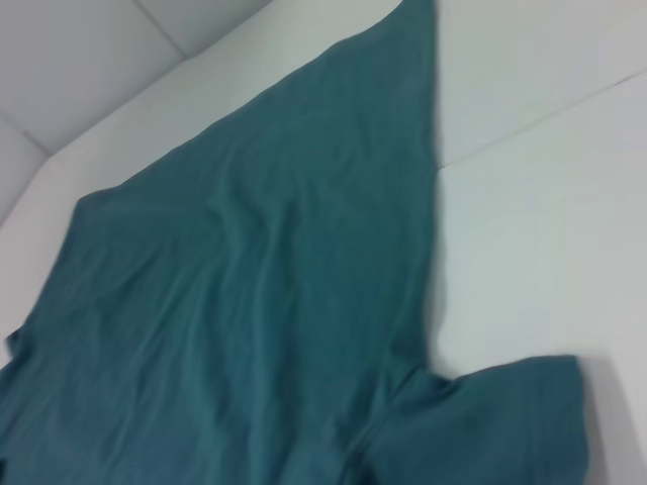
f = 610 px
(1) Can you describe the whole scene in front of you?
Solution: A dark teal cloth that may be a shirt lies spread out with some soft wrinkles, and part of it sticks out toward the lower right. The surface under it is whitish with a thin seam line, and pale panels with darker lines between them can be seen in the upper left corner.
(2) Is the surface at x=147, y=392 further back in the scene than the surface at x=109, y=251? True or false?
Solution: False.
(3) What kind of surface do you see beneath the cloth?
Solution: It is a smooth, whitish surface with a thin seam line.
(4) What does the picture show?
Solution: It shows a piece of dark teal fabric, possibly a garment, spread out on a pale surface.
